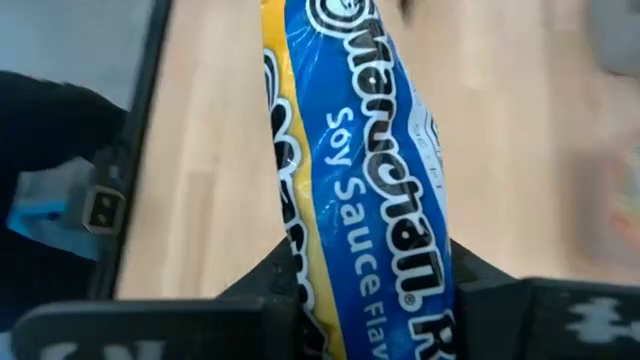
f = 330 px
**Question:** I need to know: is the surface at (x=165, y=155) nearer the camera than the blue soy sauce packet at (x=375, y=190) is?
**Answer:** nope

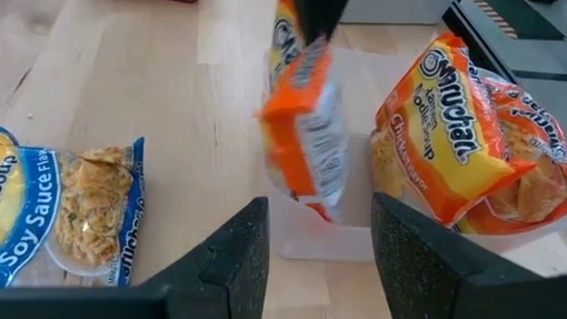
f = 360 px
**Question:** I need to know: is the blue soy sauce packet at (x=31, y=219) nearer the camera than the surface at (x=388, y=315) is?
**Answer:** yep

